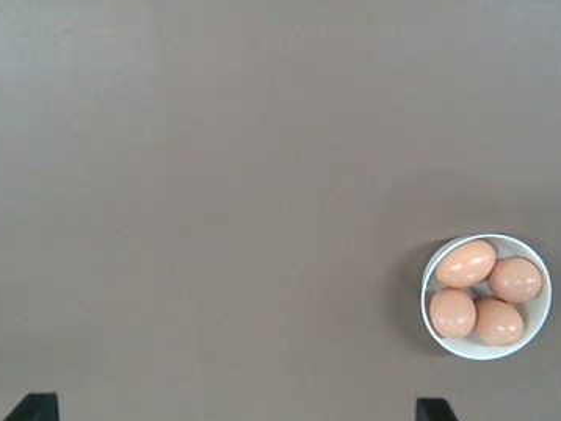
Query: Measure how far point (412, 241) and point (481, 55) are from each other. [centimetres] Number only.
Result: 18.4
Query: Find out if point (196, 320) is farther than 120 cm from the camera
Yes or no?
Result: No
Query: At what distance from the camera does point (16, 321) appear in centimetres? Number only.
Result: 59.4
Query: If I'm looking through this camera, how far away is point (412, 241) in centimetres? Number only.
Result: 58.1
